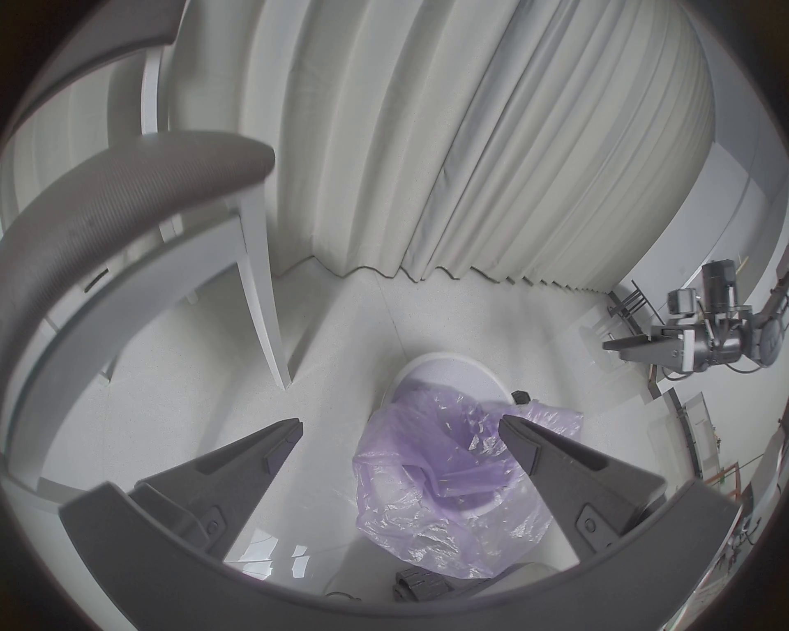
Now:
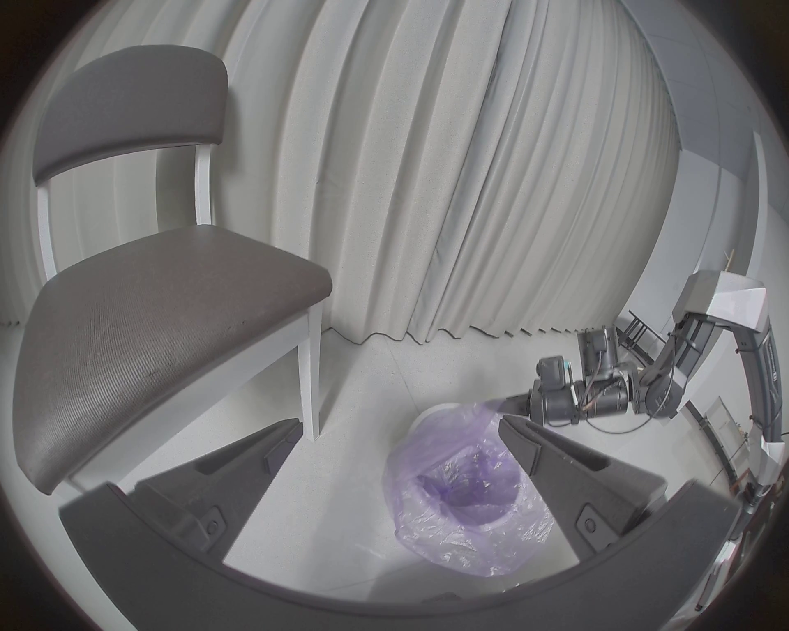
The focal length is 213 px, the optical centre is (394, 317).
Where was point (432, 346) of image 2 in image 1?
[427, 285]
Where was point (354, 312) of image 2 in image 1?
[336, 237]
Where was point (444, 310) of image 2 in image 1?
[444, 246]
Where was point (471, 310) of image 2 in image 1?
[474, 250]
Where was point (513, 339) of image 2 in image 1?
[513, 287]
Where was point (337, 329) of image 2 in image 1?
[320, 258]
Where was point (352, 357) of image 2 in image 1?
[334, 291]
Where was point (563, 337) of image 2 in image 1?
[562, 292]
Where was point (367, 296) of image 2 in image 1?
[353, 219]
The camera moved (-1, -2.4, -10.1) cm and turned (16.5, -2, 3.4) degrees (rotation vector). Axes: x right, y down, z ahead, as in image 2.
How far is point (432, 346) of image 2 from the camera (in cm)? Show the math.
In image 1: (427, 285)
Lens distortion: small
Corrected for the turn = (427, 285) rotated by (-16.5, 2, -3.4) degrees = (434, 345)
Shift in x = 434 − 432 = 2 px, too small to triangulate
Depth ≈ 92.4 cm
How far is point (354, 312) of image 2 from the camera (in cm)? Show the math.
In image 1: (336, 237)
Lens distortion: small
Corrected for the turn = (336, 237) rotated by (-16.5, 2, -3.4) degrees = (345, 305)
Shift in x = 345 − 354 = -9 px, too small to triangulate
Depth ≈ 73.2 cm
